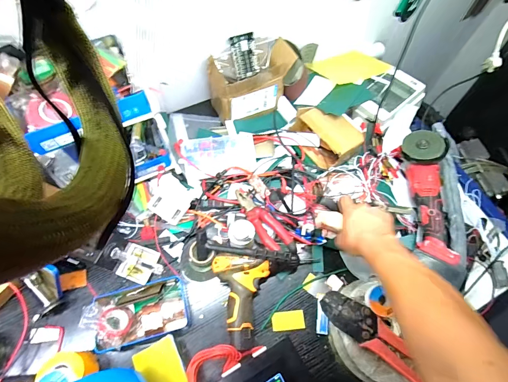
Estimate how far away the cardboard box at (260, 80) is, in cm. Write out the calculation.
Opposite edges: (208, 82), (298, 58)
Physical size across the line of sight ≈ 23.8 cm
Apparent size = √((298 - 208)² + (82 - 58)²) = 93 px
Focal length ≈ 300 px
Depth = focal length × physical size / apparent size = 300 × 23.8 / 93 = 76.8 cm
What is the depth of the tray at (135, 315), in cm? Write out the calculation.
Opposite edges: (80, 327), (187, 296)
Physical size across the line of sight ≈ 22.0 cm
Apparent size = √((187 - 80)² + (327 - 296)²) = 111 px
Depth = focal length × physical size / apparent size = 300 × 22.0 / 111 = 59.5 cm
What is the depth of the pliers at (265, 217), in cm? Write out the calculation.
Opposite edges: (235, 191), (295, 251)
Physical size across the line of sight ≈ 19.1 cm
Apparent size = √((295 - 235)² + (251 - 191)²) = 85 px
Depth = focal length × physical size / apparent size = 300 × 19.1 / 85 = 67.4 cm
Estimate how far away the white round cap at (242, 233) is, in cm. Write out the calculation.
Opposite edges: (227, 233), (255, 233)
Physical size across the line of sight ≈ 5.9 cm
Apparent size = 255 - 227 = 28 px
Depth = focal length × physical size / apparent size = 300 × 5.9 / 28 = 63.2 cm
